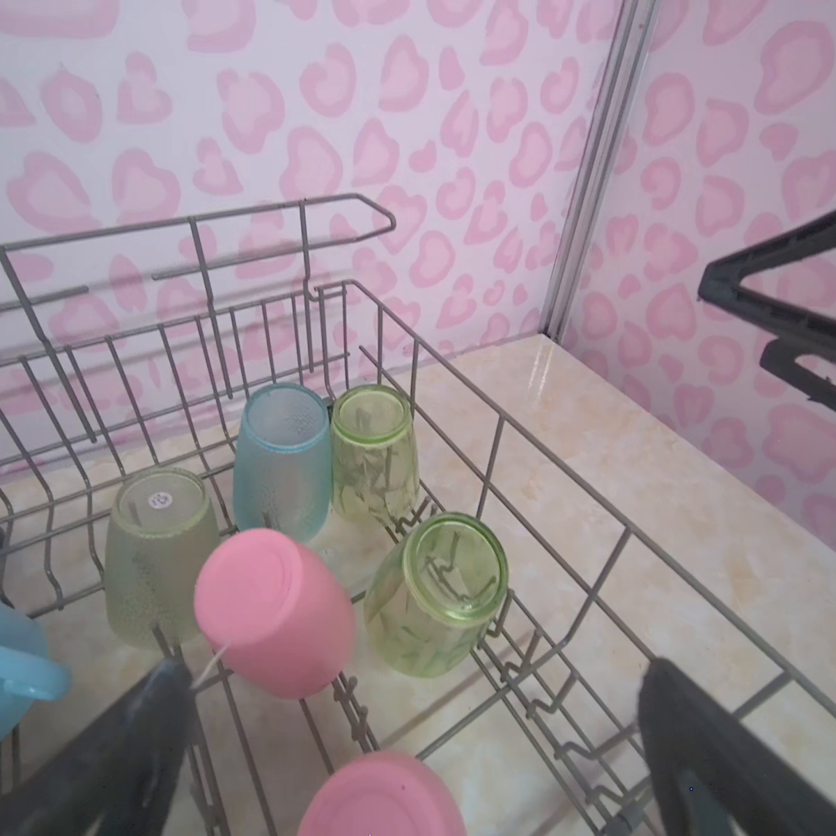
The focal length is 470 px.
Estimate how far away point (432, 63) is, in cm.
49.4
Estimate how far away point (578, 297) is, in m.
0.761
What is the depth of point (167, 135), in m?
0.416
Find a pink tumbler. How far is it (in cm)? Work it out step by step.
Position in the image: (381, 795)
Edges: (316, 793), (451, 793)
Size in pixels = 451 - 316 = 135 px
Real size: about 5.5 cm
Depth = focal length * real size / size in pixels = 470 * 5.5 / 135 = 19.1 cm
